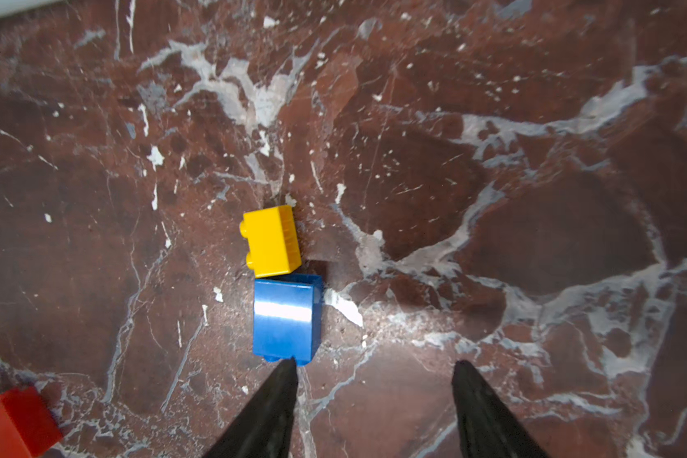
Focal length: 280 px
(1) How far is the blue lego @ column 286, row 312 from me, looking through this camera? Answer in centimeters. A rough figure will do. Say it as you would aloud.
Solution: Fourteen centimetres
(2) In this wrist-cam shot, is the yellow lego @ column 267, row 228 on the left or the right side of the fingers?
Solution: Left
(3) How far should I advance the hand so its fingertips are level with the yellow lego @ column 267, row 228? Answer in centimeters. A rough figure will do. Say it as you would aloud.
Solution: Six centimetres
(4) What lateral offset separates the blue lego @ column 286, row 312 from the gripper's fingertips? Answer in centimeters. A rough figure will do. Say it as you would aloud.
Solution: Left: four centimetres
